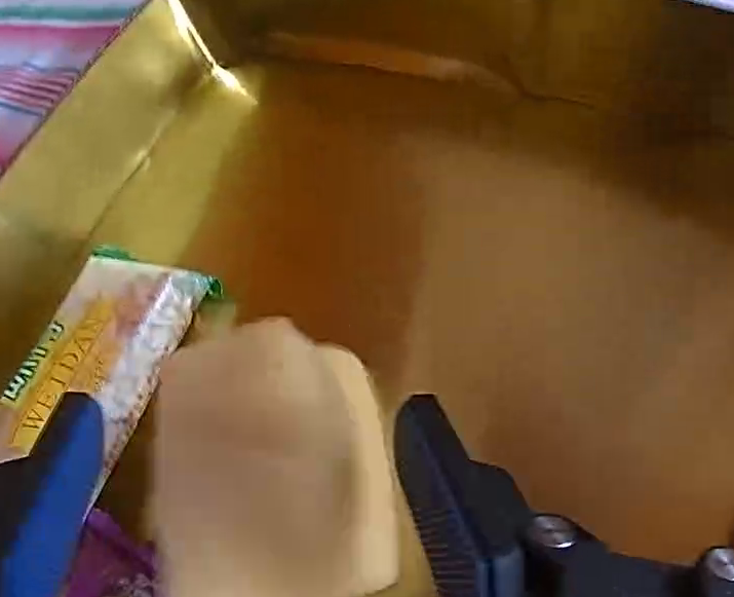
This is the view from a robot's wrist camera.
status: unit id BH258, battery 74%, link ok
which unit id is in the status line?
BH258

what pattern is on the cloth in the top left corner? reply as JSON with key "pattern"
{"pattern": "stripes"}

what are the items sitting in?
They're inside a shallow, shiny gold-coloured box or tray.

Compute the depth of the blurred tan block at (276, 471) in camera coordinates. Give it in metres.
Roughly 0.154 metres.

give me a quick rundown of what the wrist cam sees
The camera looks down into a shiny gold-lined box or tray, with two dark gripper fingers at the bottom of the view. A blurry tan block-like object sits between the fingers, and a packaged snack-type item with a green-edged wrapper is on the left. A bit of purple wrapper shows at the bottom left, and striped fabric is visible outside the box at the top left.

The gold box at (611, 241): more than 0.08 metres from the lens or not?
Yes.

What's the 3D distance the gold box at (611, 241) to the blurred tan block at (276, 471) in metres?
Straight line: 0.119 metres.

